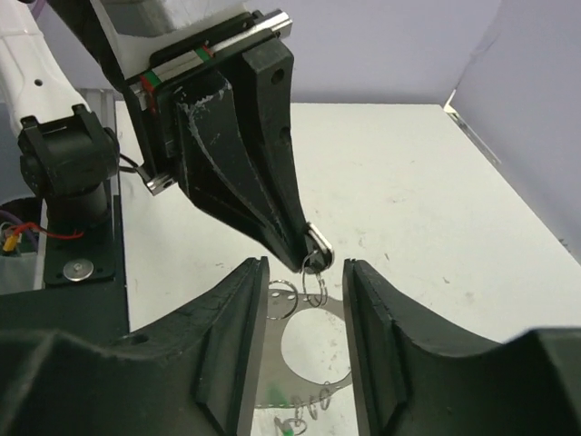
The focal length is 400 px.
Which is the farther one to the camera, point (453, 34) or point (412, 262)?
point (453, 34)

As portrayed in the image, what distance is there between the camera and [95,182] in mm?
426

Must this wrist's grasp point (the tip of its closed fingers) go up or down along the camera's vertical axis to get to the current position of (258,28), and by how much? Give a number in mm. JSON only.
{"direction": "up", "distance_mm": 99}

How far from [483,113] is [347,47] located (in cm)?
35.2

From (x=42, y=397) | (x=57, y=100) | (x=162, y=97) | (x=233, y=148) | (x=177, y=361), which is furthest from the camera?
(x=57, y=100)

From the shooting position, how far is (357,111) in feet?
2.713

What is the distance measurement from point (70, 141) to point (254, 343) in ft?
1.187

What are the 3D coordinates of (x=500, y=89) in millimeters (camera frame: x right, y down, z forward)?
(447, -273, 805)

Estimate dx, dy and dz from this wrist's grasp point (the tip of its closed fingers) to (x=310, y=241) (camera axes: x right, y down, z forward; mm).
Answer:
(6, -6, 64)

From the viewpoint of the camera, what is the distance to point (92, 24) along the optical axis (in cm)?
19.1

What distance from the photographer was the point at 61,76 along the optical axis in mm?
410

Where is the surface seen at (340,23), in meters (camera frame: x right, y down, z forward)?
(0.093, -0.355, 0.711)

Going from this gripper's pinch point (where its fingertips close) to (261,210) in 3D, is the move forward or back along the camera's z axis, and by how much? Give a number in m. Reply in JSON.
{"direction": "forward", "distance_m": 0.051}

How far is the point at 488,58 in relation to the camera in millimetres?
820

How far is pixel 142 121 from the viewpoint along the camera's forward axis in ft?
0.574

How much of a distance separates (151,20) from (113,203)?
448 mm

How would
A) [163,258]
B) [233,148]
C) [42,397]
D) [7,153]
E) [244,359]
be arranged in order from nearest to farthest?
[42,397]
[244,359]
[233,148]
[163,258]
[7,153]

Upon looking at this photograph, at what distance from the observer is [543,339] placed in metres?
0.031

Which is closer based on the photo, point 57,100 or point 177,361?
point 177,361

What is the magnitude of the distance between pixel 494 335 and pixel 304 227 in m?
0.427

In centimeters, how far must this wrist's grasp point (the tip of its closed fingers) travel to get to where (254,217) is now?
7.5

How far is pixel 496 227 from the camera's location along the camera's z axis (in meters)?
0.663

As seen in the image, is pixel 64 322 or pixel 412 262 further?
pixel 412 262

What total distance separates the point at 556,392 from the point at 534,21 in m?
0.899

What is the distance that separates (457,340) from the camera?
69 millimetres

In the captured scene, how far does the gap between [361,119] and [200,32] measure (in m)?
0.689

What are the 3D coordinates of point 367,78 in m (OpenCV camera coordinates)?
(0.164, -0.295, 0.824)
